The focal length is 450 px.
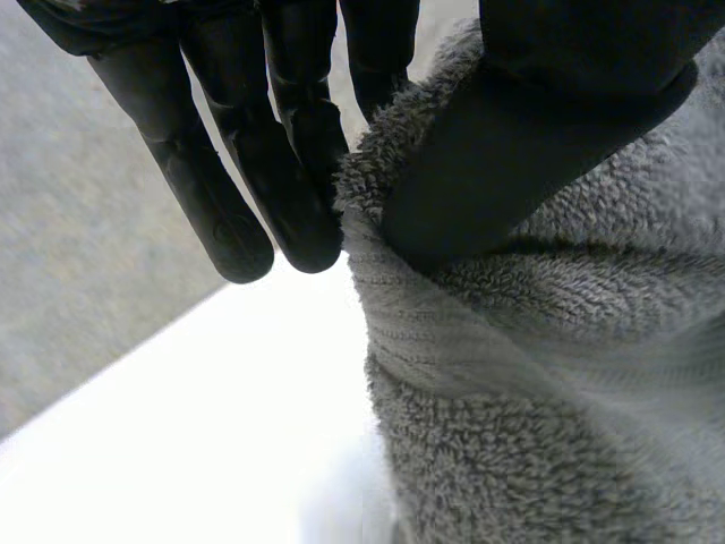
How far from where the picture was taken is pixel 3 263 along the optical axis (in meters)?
0.573

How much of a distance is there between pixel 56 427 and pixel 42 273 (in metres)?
0.204

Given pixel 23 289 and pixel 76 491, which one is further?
pixel 23 289

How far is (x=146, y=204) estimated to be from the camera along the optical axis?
2.084 feet

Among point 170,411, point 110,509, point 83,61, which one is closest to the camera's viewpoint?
point 110,509

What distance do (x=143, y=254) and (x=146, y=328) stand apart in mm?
112

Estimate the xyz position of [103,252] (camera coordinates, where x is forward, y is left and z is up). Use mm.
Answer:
(622, 366, 33)

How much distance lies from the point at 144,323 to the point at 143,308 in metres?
0.023

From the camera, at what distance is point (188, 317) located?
26.07 inches

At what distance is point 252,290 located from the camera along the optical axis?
63.5 centimetres

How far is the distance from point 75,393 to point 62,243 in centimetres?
21.2

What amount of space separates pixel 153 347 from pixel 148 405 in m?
0.152

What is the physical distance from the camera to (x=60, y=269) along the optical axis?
60.2 cm

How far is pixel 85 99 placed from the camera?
0.577 meters

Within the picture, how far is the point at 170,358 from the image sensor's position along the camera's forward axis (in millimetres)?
573

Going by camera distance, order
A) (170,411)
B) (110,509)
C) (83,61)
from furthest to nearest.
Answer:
(83,61) > (170,411) > (110,509)

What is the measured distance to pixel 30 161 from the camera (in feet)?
1.850

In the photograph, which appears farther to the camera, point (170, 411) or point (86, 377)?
point (86, 377)

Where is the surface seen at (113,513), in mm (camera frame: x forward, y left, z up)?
(368, 209, -199)

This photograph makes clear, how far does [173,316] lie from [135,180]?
0.207 metres

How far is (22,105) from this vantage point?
1.803 ft

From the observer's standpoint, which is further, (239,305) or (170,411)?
(239,305)

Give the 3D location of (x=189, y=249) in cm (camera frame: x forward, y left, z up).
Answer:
(67.4, 26.4, 3.9)
